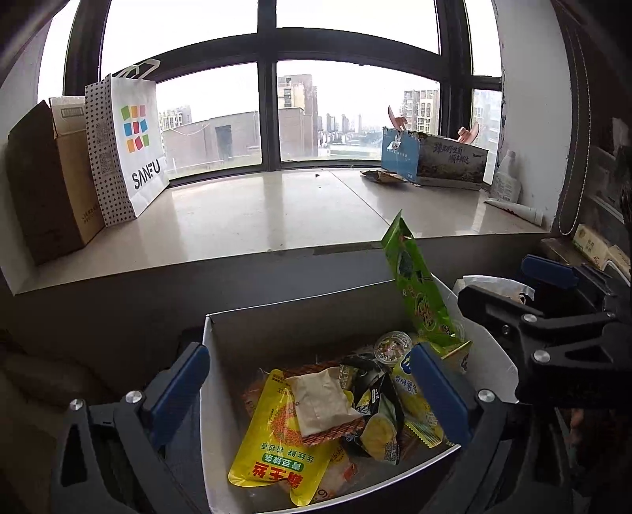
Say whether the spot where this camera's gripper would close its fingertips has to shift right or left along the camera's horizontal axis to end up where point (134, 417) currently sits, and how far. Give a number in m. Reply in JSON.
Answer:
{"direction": "left", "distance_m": 0.057}

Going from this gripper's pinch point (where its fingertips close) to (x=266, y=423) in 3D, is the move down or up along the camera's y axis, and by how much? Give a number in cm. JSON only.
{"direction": "down", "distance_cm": 9.9}

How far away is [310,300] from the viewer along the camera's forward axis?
267mm

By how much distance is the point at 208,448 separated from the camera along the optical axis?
0.137m

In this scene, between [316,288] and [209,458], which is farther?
[316,288]

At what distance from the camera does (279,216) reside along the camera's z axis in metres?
0.432

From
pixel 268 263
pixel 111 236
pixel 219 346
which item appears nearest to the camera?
pixel 219 346

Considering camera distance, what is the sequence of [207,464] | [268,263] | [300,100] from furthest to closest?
1. [300,100]
2. [268,263]
3. [207,464]

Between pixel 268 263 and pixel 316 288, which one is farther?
pixel 316 288

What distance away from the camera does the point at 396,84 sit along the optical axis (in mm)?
660

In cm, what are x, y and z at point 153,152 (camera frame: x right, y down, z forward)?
(-49.9, -38.3, 57.5)

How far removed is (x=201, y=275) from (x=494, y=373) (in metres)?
0.395

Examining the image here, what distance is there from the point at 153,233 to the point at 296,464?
45.9cm

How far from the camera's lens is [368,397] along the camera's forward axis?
0.711ft

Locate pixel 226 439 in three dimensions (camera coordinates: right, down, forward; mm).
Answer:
(-81, 159, 183)

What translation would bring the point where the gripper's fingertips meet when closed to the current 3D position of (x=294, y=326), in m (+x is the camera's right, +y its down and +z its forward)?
(-0.020, 0.026, 0.148)

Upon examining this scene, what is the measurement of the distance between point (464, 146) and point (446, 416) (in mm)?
785

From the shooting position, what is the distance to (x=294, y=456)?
6.31 inches

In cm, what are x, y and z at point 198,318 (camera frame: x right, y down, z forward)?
(-18.6, 7.3, 36.7)

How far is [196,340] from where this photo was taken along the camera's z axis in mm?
361

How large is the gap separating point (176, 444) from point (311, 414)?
19.6 centimetres

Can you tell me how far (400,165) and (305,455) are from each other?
0.762m

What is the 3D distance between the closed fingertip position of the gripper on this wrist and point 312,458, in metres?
0.125

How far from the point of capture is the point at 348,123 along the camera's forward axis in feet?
2.443

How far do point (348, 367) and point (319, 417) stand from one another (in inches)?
3.21

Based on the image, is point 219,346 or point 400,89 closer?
point 219,346

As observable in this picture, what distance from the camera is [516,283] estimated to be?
0.846 feet
